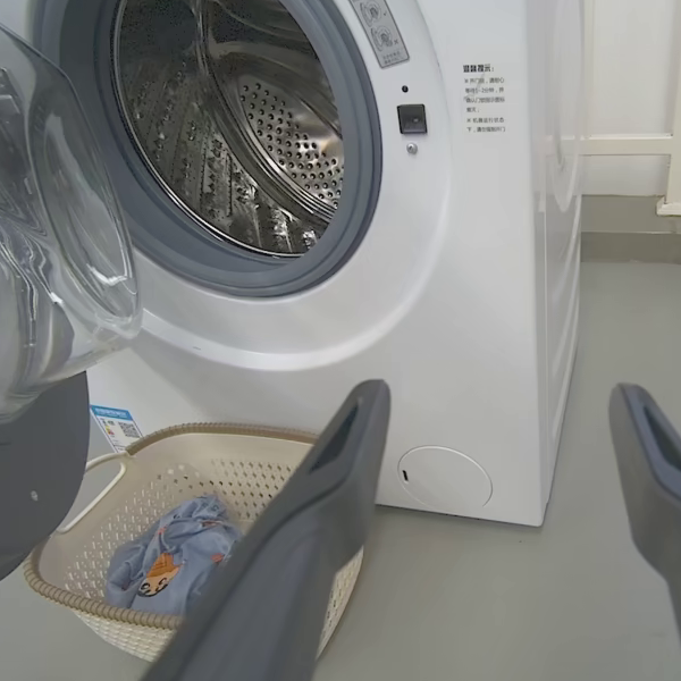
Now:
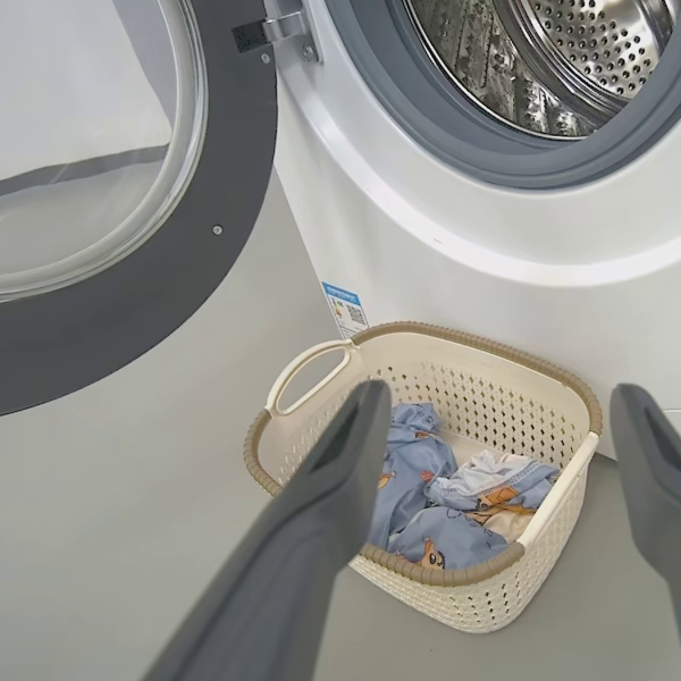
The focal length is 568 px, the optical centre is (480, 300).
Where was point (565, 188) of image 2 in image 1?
[296, 293]
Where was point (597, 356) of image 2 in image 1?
hidden
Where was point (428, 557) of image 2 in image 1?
hidden
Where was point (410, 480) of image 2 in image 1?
[201, 564]
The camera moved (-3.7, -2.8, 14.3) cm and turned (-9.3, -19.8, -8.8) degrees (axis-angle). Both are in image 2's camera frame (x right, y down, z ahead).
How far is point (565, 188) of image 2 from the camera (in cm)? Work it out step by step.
In image 1: (296, 293)
Lens distortion: small
With the camera's turn undone = (296, 293) rotated by (9.3, 19.8, 8.8) degrees = (507, 189)
Parallax in x = 507 - 565 = -58 px
Pixels from centre = 507 - 480 = 27 px
Depth = (focal length × move right - pixels from centre × move ahead) / parallax = (568 × (-3.7) - 27 × 14.3) / (-58) = (-2101.6 - 386.1) / (-58) = -2487.7 / (-58) = 42.9 cm
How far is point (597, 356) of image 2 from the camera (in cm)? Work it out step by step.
In image 1: hidden, so can't triangulate
Depth by eye ≈ 48.1 cm
